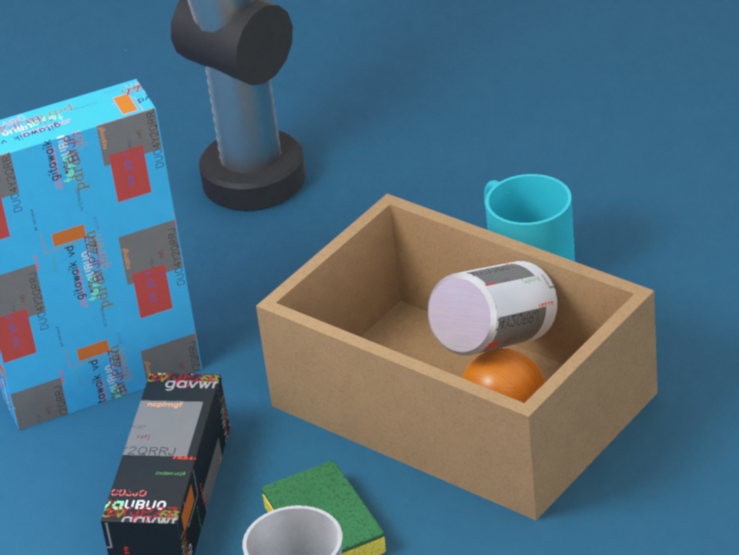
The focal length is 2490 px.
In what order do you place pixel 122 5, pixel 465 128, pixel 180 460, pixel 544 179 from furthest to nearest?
pixel 122 5 → pixel 465 128 → pixel 544 179 → pixel 180 460

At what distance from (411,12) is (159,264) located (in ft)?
2.244

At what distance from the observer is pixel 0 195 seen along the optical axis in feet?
7.200

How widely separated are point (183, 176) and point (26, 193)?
46.3 centimetres

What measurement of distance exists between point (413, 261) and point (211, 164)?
0.312 m

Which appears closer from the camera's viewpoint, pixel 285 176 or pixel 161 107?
pixel 285 176

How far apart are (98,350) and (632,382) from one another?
0.499 metres

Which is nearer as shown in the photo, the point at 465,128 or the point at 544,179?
the point at 544,179

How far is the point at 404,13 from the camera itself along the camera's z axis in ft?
9.423

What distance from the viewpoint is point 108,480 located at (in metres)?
2.277

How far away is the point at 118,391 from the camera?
2.366 m

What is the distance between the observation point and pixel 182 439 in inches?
86.97

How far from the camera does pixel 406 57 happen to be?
279.7cm

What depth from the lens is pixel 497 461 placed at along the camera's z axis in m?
2.169

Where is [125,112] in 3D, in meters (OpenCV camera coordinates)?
(-0.217, -0.146, 2.206)

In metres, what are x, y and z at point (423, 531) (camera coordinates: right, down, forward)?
(0.047, 0.223, 2.184)

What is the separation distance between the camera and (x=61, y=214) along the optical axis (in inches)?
87.83
